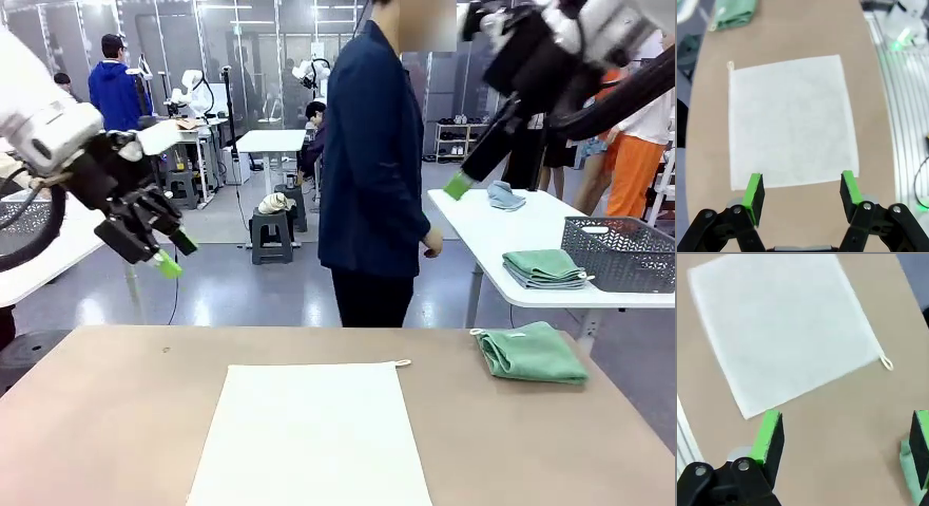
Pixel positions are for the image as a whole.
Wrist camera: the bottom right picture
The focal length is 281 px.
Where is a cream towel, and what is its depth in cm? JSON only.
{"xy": [784, 315], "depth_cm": 59.7}
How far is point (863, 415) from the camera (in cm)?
60.5
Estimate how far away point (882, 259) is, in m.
0.675
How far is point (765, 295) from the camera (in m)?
0.593
